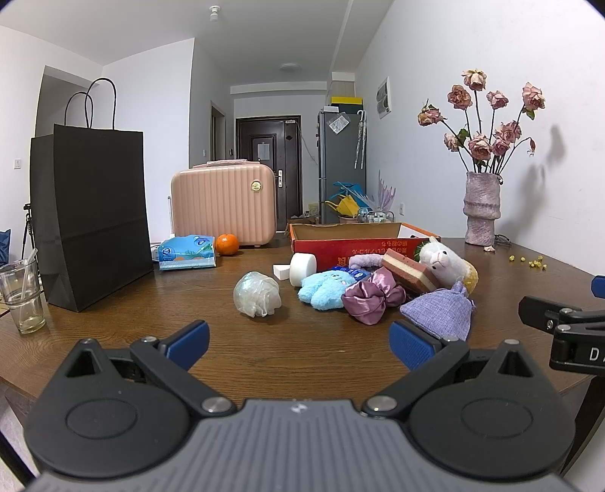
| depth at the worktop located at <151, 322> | 37 centimetres |
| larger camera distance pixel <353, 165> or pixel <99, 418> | Pixel <353, 165> |
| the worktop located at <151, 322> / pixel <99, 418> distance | 38 centimetres |
